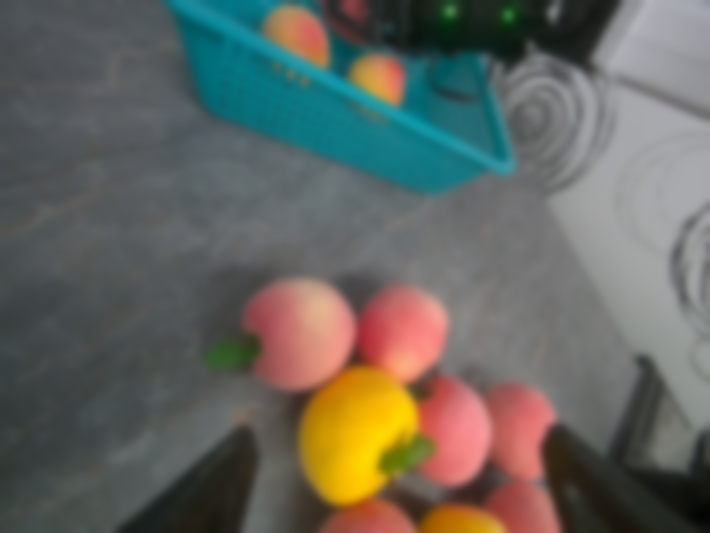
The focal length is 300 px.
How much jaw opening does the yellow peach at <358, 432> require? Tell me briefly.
Around 2.2 inches, I'd say.
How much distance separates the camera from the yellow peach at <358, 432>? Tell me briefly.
About 7.0 inches from the camera.
